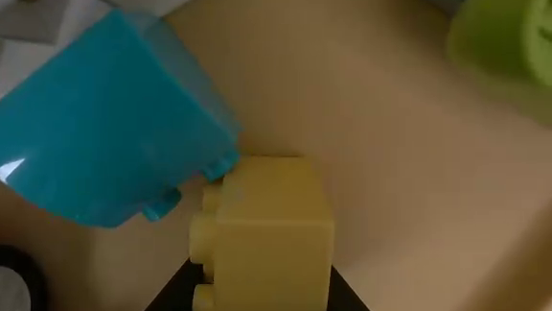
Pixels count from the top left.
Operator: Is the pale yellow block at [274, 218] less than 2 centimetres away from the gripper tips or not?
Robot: No.
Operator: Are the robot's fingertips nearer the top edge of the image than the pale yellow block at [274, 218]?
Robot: No.
